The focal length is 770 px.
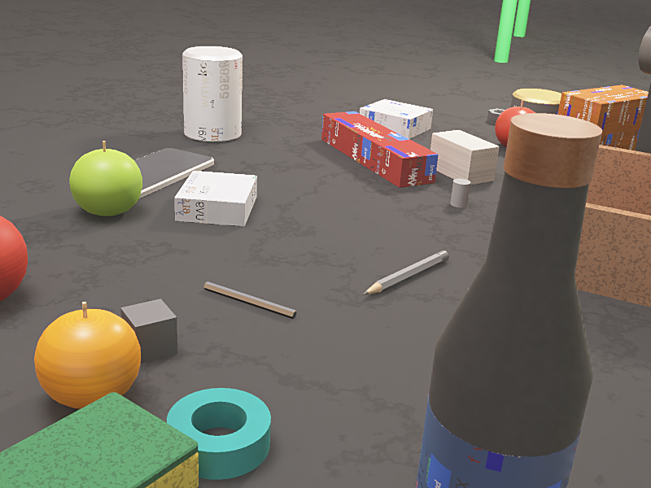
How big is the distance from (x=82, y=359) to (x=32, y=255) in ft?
0.826

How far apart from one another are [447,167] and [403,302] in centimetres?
33.1

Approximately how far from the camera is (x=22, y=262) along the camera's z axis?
573mm

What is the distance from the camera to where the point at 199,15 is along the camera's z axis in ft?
6.375

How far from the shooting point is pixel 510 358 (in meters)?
0.272

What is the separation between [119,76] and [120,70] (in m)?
0.044

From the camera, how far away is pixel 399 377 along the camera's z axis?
528 millimetres

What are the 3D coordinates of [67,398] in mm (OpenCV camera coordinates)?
(-151, 91, 454)

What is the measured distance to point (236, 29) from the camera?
1.785 metres

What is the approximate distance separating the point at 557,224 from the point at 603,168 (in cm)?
59.0

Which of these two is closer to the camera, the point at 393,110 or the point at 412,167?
the point at 412,167

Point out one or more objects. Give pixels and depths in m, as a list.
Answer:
- can (212,94): 0.953 m
- cylinder (460,193): 0.822 m
- box (465,156): 0.886 m

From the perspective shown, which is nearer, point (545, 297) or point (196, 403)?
point (545, 297)

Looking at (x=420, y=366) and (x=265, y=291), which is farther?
(x=265, y=291)

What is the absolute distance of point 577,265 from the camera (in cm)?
65.8

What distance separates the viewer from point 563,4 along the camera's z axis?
264.4cm

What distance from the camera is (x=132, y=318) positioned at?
0.522 metres

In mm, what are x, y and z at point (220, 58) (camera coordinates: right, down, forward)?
(-127, -225, 940)
